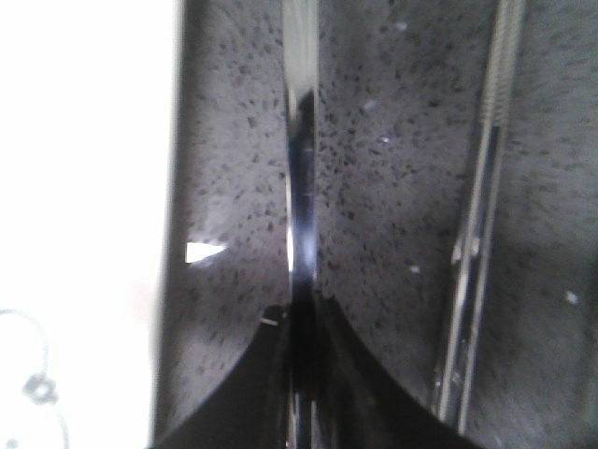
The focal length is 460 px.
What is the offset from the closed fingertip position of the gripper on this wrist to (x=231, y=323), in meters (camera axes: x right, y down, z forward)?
(-0.024, 0.004, 0.036)

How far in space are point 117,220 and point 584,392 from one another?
0.164 m

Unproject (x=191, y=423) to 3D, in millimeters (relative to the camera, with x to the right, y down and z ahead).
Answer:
(-15, 30, 67)

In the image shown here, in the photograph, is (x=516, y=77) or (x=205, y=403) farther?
(x=516, y=77)

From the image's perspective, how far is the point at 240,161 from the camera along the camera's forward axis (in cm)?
14.6

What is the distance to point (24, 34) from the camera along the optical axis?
139mm

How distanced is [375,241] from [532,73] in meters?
0.070

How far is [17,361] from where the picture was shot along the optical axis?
0.152 metres

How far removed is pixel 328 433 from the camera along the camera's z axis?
0.063m

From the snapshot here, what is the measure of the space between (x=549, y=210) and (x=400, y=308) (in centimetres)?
5.7

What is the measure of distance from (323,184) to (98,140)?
0.234ft

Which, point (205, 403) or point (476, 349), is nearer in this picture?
point (205, 403)

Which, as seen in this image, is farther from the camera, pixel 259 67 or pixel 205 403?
pixel 259 67

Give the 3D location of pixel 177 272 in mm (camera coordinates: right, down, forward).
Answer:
(-38, 19, 150)

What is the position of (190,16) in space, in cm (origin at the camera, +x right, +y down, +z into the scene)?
(-3.2, -5.9, 14.0)

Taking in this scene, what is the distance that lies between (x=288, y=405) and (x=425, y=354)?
95mm

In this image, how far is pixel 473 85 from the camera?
0.143 metres

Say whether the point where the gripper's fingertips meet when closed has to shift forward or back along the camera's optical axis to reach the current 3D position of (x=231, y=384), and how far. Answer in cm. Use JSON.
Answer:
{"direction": "back", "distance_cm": 3.9}

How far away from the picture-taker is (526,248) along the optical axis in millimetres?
149

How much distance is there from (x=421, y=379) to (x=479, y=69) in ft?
0.332

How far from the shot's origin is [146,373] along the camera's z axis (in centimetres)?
15.3

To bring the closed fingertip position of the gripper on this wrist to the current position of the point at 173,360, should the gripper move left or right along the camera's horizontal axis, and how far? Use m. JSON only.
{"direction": "left", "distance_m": 0.044}

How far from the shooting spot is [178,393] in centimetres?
15.5

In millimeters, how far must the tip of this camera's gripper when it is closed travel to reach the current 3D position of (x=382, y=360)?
49

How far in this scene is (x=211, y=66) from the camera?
0.466 feet
